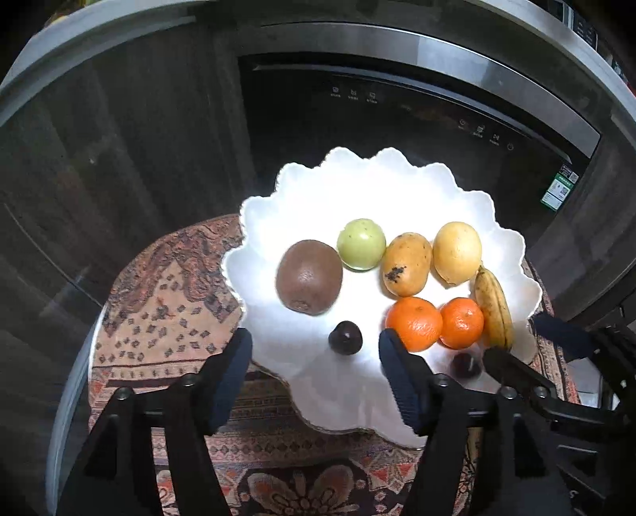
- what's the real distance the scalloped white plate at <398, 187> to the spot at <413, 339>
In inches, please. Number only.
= 6.9
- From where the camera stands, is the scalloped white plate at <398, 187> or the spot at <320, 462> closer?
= spot at <320, 462>
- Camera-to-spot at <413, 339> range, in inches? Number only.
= 6.8
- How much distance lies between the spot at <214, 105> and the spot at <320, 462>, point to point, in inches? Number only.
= 20.7
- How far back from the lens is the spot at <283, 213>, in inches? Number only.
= 9.0
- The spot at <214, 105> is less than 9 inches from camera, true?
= no
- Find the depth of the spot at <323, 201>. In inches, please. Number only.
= 9.9
